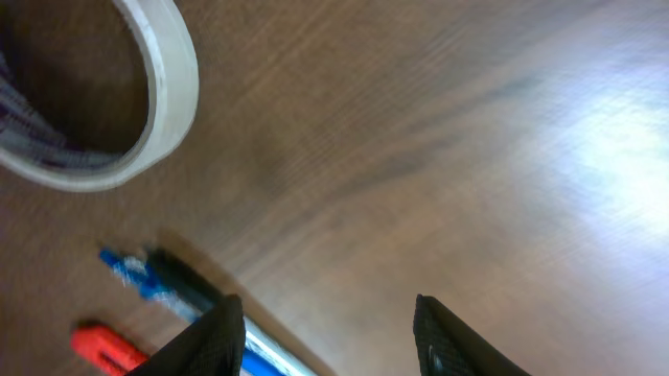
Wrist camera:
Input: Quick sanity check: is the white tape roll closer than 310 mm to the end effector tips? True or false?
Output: true
